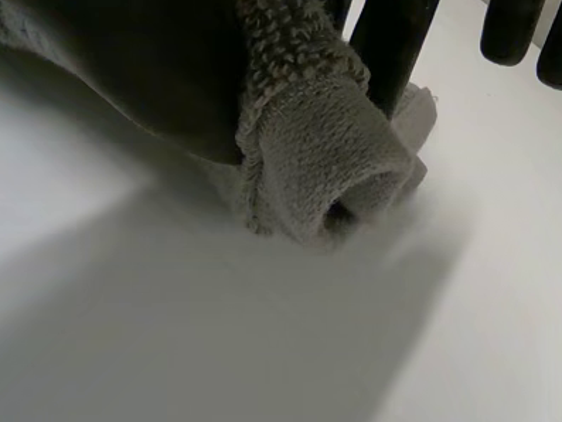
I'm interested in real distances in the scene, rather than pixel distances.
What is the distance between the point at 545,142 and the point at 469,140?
10.2cm

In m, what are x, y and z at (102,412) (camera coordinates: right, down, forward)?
(-0.049, 0.056, 0.160)

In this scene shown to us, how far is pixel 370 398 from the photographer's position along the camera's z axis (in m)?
0.20

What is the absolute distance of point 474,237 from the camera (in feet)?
0.92

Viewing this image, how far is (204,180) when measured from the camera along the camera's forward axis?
21.6 cm

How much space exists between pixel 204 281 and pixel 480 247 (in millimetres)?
154

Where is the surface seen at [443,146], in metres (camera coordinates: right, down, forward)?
(0.095, -0.037, 0.316)

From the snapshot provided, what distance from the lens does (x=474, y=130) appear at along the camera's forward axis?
0.35 m

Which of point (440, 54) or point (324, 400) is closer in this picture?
point (324, 400)

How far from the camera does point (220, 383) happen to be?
17.9 cm

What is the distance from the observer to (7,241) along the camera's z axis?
174 mm

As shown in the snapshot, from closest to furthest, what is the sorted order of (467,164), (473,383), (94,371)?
(94,371), (473,383), (467,164)

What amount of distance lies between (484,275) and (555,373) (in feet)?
0.18

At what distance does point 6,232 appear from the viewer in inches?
6.89

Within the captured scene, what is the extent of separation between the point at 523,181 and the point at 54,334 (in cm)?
28.3

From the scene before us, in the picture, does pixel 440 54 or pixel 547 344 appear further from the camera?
pixel 440 54

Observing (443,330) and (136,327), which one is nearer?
(136,327)

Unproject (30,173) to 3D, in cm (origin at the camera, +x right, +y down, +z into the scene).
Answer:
(-8.0, -1.2, 18.8)

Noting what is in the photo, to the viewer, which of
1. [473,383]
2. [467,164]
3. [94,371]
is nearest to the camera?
[94,371]

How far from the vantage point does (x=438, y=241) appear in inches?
10.47

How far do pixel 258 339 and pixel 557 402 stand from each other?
14.8cm

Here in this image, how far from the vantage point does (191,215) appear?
20.6 centimetres

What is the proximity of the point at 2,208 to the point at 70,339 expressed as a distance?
0.05m
